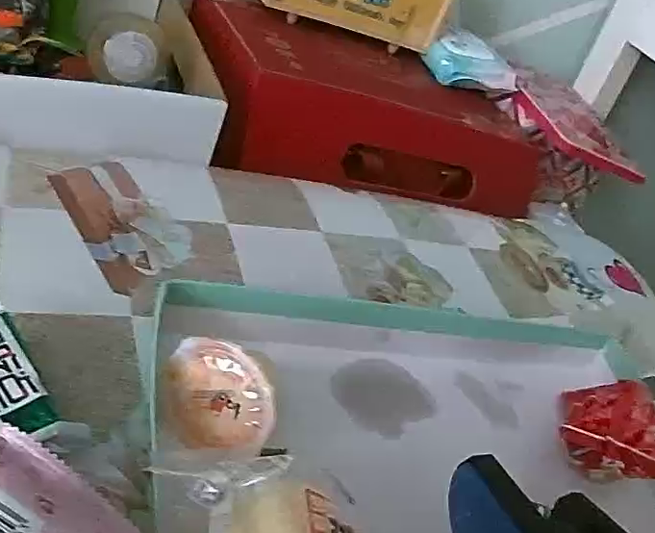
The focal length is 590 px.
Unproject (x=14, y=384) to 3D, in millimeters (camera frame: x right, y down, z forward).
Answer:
(-106, 41, 180)

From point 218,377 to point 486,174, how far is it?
0.439 m

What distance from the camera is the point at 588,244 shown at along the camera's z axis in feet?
1.789

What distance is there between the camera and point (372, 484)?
0.240 m

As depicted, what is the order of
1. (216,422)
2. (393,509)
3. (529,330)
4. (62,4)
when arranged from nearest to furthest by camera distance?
(216,422)
(393,509)
(529,330)
(62,4)

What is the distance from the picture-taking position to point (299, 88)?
0.455 meters

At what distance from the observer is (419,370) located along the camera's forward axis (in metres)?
0.306

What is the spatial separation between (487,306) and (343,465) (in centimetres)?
18.3

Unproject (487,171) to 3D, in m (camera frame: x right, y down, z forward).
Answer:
(0.163, -0.094, 0.577)

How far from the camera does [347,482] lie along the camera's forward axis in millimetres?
236

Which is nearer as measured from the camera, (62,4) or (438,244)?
(438,244)

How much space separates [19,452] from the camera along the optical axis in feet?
0.492

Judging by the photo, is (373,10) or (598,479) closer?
(598,479)

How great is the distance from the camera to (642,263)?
1.339 meters

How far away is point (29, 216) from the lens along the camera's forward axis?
272mm

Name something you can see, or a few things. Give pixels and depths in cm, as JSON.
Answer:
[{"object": "red bag", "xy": [613, 430], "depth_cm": 26.8}, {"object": "jelly cup", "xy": [218, 393], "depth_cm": 21.1}, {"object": "shallow teal-rimmed box", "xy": [385, 317], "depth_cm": 29.6}]

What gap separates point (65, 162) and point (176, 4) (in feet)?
0.988

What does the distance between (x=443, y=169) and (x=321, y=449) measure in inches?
14.61
